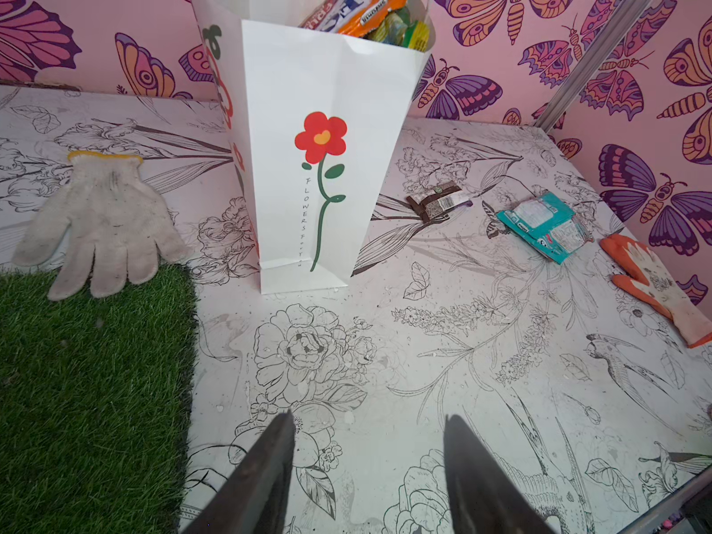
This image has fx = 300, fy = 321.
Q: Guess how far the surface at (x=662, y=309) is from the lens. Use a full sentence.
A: The estimated depth of the surface at (x=662, y=309) from the camera is 50.9 centimeters.
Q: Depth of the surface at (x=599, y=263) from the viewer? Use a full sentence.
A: From the viewpoint of this photo, the surface at (x=599, y=263) is 55.2 centimeters away.
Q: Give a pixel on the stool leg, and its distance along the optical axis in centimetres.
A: I can't see the stool leg here.
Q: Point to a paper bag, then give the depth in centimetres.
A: (x=299, y=92), 19.3 centimeters
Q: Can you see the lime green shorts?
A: No.
